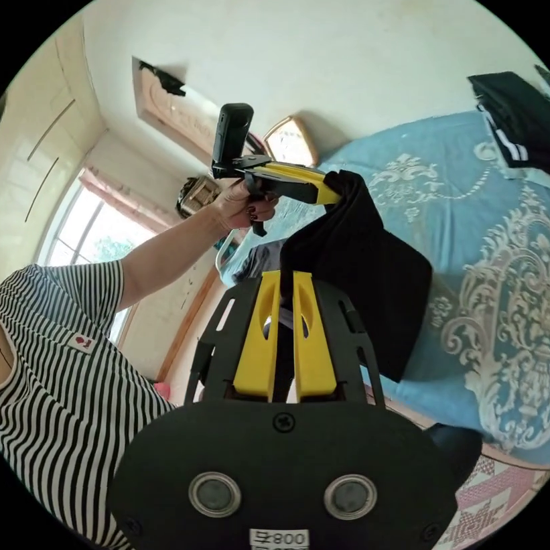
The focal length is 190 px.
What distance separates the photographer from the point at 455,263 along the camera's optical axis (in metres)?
0.320

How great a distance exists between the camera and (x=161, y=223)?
3.337m

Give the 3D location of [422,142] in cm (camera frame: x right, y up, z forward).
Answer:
(63.3, 59.0, 54.7)

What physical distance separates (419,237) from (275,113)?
1.367m

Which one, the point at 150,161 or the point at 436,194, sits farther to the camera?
the point at 150,161

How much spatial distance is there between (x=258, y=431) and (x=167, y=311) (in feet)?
14.437

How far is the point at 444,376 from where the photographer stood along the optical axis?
9.38 inches

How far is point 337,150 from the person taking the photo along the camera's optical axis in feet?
3.685

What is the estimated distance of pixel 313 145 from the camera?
1164 millimetres

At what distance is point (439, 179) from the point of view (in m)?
0.435

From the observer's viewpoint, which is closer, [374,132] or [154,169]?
[374,132]

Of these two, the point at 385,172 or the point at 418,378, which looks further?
the point at 385,172

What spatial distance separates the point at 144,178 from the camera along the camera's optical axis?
9.800 feet

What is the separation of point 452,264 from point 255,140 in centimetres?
185.5

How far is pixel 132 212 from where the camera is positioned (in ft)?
9.917

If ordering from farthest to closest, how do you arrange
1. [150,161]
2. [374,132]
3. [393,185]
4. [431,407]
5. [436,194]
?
1. [150,161]
2. [374,132]
3. [393,185]
4. [436,194]
5. [431,407]

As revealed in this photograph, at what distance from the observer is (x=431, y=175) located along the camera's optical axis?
1.535ft

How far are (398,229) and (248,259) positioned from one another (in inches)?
31.28

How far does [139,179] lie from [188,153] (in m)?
1.554

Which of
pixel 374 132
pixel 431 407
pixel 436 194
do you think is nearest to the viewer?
pixel 431 407

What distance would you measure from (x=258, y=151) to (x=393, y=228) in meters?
1.615

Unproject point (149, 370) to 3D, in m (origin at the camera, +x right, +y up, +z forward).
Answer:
(-3.001, -2.222, 3.593)

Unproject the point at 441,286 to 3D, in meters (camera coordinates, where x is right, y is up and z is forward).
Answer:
(0.383, -0.024, 0.330)
